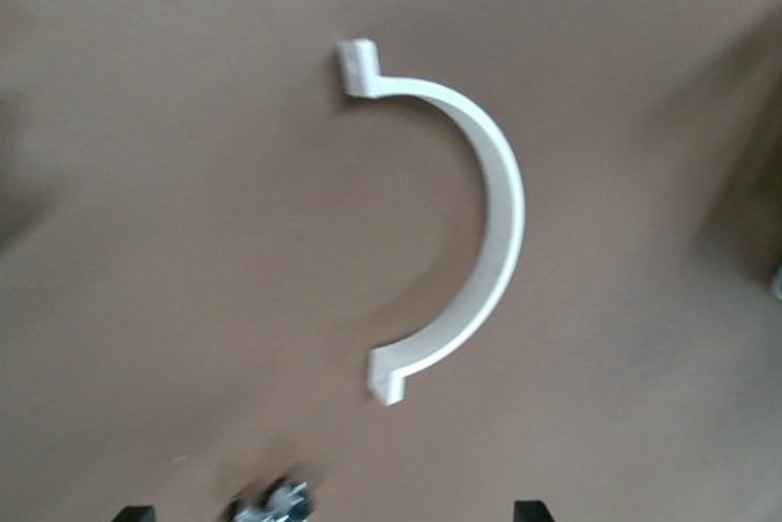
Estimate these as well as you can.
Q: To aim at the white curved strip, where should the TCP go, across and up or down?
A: Move 2.0 centimetres right and 0.5 centimetres up.
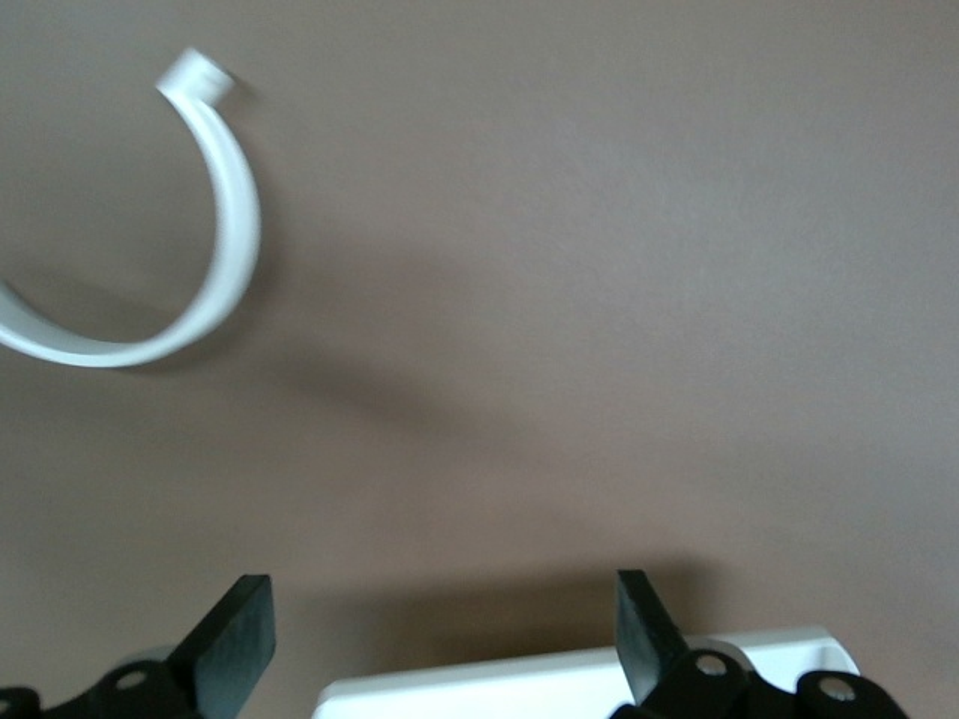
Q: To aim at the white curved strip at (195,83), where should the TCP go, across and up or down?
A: Move 12.7 centimetres left and 18.6 centimetres up.
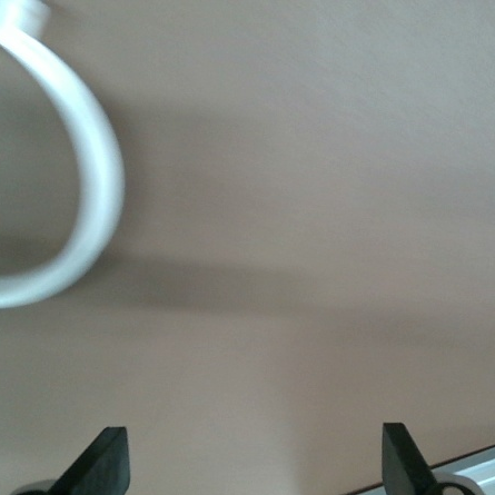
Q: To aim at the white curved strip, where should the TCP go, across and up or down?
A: Move 11.9 centimetres left and 17.7 centimetres up.
